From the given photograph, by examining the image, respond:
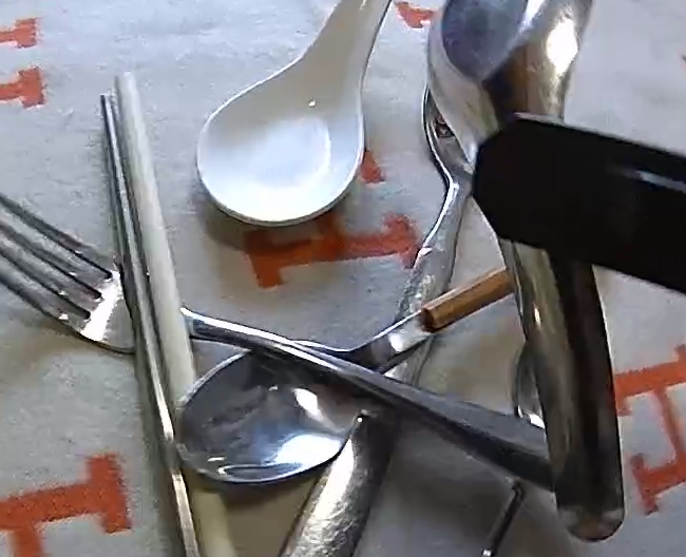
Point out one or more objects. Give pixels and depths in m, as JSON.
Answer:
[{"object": "table", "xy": [19, 300], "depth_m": 0.136}, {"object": "chopstick", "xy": [179, 365], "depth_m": 0.133}]

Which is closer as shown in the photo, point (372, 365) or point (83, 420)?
point (83, 420)

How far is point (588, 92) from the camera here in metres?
0.245

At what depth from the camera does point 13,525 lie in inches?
4.36

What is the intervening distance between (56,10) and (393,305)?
0.146 meters

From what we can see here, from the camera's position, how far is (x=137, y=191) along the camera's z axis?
0.504 feet

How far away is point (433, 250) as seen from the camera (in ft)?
0.560

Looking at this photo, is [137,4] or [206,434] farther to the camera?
[137,4]

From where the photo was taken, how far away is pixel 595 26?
28.0 cm

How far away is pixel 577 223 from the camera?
0.087 metres

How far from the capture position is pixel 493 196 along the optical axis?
0.315 ft

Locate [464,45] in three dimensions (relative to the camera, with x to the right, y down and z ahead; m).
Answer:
(0.022, -0.041, 0.108)

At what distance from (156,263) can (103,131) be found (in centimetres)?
5.0

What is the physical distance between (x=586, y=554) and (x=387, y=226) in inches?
3.88

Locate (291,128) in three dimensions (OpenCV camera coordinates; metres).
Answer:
(-0.013, -0.042, 0.178)

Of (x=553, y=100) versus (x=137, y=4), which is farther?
(x=137, y=4)

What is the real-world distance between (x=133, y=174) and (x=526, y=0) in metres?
0.101

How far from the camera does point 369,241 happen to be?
171 mm
